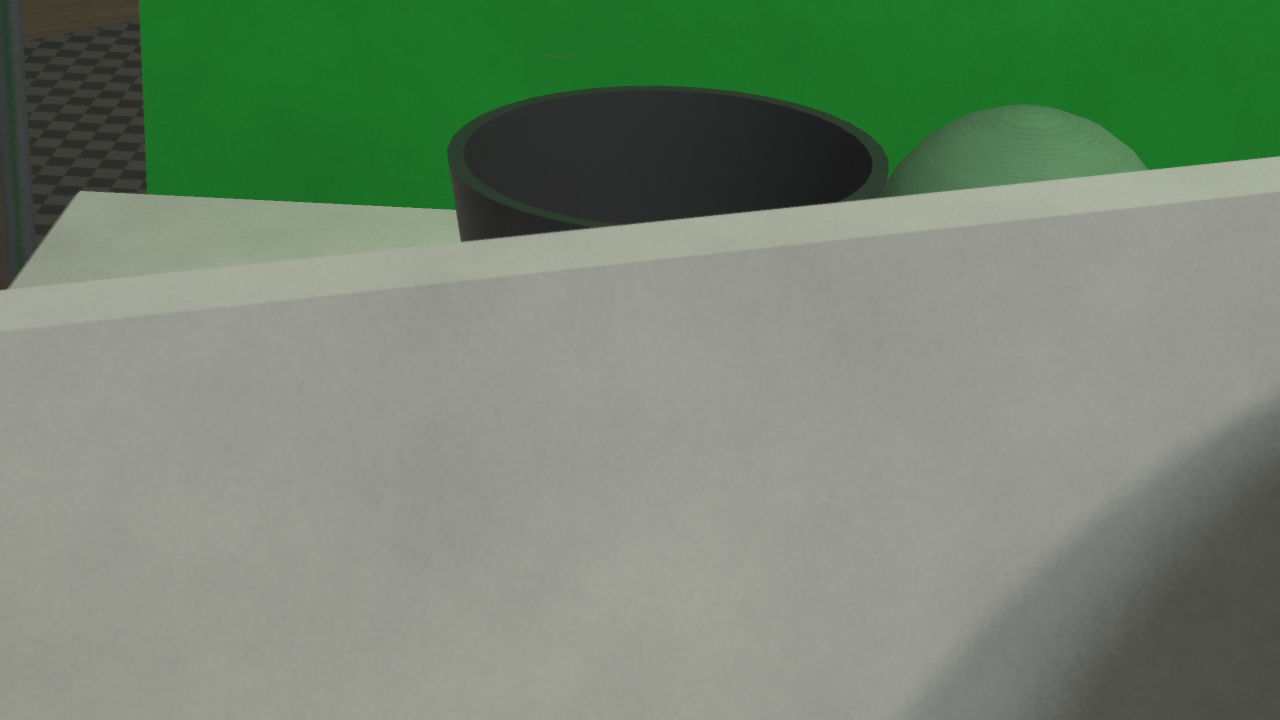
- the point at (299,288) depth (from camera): 0.37 m
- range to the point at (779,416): 0.40 m
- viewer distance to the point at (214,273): 0.37 m
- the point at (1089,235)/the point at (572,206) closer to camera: the point at (1089,235)
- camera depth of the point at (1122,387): 0.42 m
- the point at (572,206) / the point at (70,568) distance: 0.22 m
